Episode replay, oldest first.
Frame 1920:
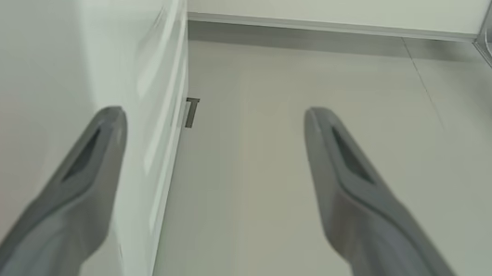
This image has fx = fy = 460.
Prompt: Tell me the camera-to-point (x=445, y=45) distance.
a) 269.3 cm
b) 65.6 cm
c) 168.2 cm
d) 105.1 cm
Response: d) 105.1 cm

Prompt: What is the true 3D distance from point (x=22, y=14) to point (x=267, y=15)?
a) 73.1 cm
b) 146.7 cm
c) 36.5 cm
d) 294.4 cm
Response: a) 73.1 cm

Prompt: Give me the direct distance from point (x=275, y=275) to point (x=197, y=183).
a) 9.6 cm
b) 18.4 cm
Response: b) 18.4 cm

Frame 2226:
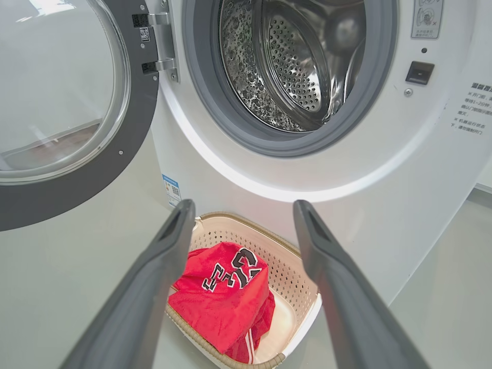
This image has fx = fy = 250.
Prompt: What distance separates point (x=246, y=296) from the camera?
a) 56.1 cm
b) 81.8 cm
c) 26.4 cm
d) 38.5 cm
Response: d) 38.5 cm

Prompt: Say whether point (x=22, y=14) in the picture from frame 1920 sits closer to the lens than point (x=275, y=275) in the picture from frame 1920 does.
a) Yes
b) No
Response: a) Yes

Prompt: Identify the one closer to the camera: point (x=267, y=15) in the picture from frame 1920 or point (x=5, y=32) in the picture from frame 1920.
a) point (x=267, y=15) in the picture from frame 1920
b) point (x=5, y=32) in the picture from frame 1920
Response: b) point (x=5, y=32) in the picture from frame 1920

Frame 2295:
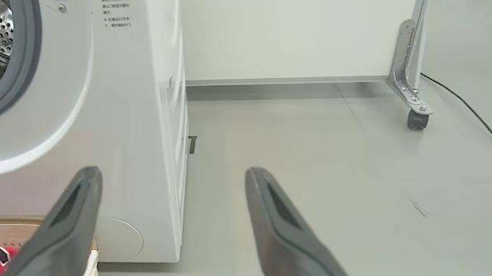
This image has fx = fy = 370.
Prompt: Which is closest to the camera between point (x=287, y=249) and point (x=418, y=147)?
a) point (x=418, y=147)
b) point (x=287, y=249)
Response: b) point (x=287, y=249)

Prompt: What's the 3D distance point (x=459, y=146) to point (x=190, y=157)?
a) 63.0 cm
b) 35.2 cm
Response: a) 63.0 cm

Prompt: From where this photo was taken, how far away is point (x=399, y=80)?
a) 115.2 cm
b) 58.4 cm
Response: a) 115.2 cm

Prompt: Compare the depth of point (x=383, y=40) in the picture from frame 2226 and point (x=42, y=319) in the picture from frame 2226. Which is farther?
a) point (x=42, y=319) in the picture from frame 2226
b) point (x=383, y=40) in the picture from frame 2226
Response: a) point (x=42, y=319) in the picture from frame 2226

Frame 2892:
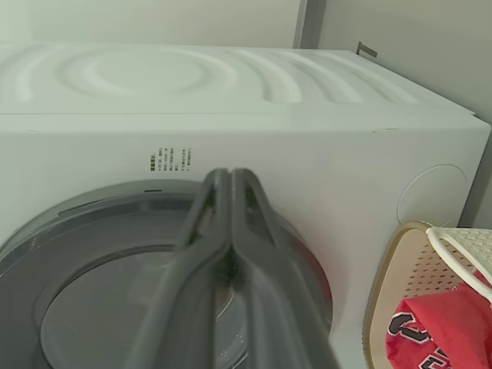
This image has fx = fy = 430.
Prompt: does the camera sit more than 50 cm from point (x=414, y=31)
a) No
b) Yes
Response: b) Yes

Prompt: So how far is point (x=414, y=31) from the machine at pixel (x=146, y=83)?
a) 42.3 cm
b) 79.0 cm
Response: a) 42.3 cm

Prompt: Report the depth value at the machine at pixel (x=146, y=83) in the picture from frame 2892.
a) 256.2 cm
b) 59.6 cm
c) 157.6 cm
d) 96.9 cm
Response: b) 59.6 cm

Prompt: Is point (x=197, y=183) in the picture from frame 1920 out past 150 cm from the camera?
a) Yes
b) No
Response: b) No

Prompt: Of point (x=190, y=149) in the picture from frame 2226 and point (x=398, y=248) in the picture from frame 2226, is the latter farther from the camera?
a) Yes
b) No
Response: b) No

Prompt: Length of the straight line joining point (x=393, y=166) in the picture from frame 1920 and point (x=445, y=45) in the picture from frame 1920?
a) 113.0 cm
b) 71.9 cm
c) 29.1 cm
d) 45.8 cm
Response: d) 45.8 cm

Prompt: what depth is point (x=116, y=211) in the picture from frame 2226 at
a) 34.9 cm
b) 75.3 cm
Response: b) 75.3 cm

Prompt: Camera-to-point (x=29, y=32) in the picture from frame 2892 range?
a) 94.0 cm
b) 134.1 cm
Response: a) 94.0 cm

